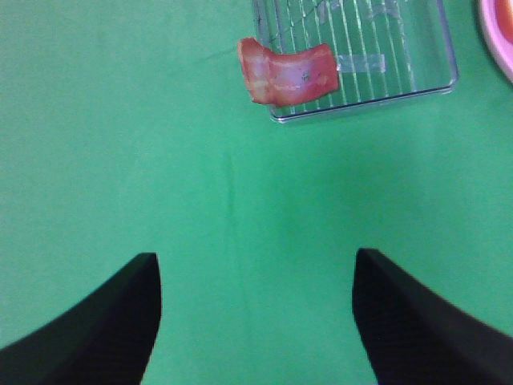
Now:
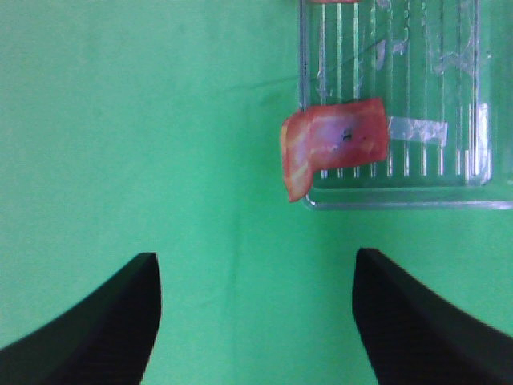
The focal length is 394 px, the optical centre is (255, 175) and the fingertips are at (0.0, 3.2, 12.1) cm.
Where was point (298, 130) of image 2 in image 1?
[254, 53]
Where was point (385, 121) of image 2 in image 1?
[333, 59]
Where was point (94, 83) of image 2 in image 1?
[105, 70]
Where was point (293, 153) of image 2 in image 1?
[251, 66]
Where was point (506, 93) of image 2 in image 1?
[426, 26]
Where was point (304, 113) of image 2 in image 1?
[259, 45]
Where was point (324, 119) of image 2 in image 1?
[284, 65]
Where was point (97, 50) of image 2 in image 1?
[106, 44]
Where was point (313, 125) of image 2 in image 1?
[273, 65]
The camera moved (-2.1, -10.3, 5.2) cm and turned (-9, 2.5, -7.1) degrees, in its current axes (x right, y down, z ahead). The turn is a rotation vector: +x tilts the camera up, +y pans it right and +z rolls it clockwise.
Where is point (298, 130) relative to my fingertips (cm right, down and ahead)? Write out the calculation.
In image 1: (254, 53)
Lens distortion: small
With the camera's turn undone = (254, 53) rotated by (9, -2.5, 7.1) degrees = (256, -19)
Disparity in y = -19 − 130 = -149 px
Pixels from centre = -19 − 175 = -194 px
Depth = (focal length × move down − pixels from centre × move ahead) ÷ disparity = (394 × (-10.3) − (-194) × 5.2) ÷ (-149) = (-4058.2 − (-1008.8)) ÷ (-149) = -3049.4 ÷ (-149) = 20.5 cm
Right of the camera = (x − centre x) × depth ÷ focal length = (298 − 255) × 20.5 ÷ 394 = 2.2 cm
Down from the camera = (y − centre y) × depth ÷ focal length = (130 − 175) × 20.5 ÷ 394 = -2.3 cm
Offset = (right, down, depth) − fingertips = (2.2, -2.3, 20.5) − (0.0, 3.2, 12.1) = (2.2, -5.5, 8.4) cm
If I closed now, would that point be between the fingertips? no
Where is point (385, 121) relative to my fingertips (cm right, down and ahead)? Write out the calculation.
In image 1: (333, 59)
Lens distortion: small
With the camera's turn undone = (333, 59) rotated by (9, -2.5, 7.1) degrees = (338, 0)
Disparity in y = 0 − 121 = -121 px
Pixels from centre = 0 − 175 = -175 px
Depth = (focal length × move down − pixels from centre × move ahead) ÷ disparity = (394 × (-10.3) − (-175) × 5.2) ÷ (-121) = (-4058.2 − (-910)) ÷ (-121) = -3148.2 ÷ (-121) = 26.0 cm
Right of the camera = (x − centre x) × depth ÷ focal length = (385 − 255) × 26.0 ÷ 394 = 8.6 cm
Down from the camera = (y − centre y) × depth ÷ focal length = (121 − 175) × 26.0 ÷ 394 = -3.6 cm
Offset = (right, down, depth) − fingertips = (8.6, -3.6, 26.0) − (0.0, 3.2, 12.1) = (8.6, -6.8, 13.9) cm
If I closed now, would that point be between the fingertips? no
